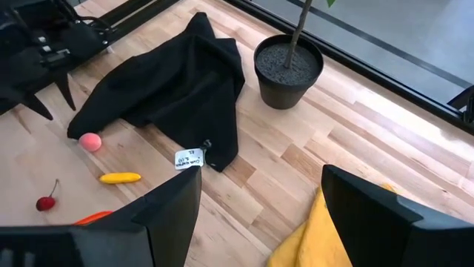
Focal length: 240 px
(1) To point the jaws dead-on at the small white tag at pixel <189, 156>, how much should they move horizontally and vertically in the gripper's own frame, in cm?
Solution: 10.3 cm to the left, 13.3 cm down.
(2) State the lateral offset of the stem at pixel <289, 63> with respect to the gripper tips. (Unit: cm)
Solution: 7.2 cm to the right.
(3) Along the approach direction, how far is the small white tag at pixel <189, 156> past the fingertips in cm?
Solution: 29.2 cm.
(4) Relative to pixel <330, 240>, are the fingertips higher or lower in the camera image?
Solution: Higher.
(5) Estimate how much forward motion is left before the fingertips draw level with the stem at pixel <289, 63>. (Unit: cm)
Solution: 34.0 cm.
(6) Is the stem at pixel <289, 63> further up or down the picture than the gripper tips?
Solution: Up.
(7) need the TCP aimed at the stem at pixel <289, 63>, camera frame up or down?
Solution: Up.
